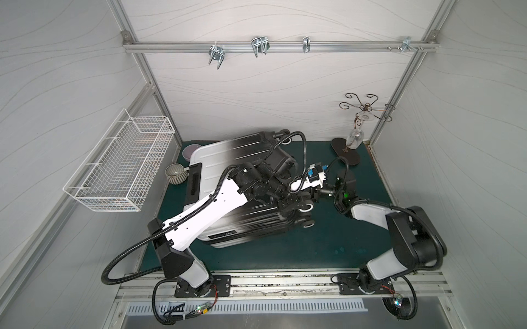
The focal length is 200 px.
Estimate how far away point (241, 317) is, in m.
0.693
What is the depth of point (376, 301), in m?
0.726
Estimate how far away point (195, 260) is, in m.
0.495
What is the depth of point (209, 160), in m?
0.842
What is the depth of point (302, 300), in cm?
72.7
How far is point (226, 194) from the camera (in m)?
0.446
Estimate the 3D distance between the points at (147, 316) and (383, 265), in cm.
79.9
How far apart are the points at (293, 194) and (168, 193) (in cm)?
74.3
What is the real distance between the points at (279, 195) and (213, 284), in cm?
47.4
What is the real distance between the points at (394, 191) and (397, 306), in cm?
55.1
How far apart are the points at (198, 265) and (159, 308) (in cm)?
34.2
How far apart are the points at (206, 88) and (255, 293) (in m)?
0.926
